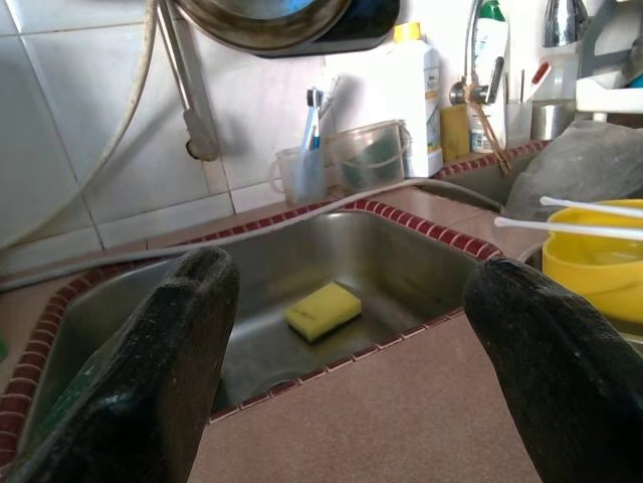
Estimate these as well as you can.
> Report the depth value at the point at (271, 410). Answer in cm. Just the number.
23.9
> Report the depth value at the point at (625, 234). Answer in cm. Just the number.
22.9
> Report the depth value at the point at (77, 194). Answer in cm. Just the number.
52.2
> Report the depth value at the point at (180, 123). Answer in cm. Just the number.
56.0
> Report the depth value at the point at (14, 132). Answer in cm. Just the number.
48.9
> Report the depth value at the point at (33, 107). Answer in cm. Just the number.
49.0
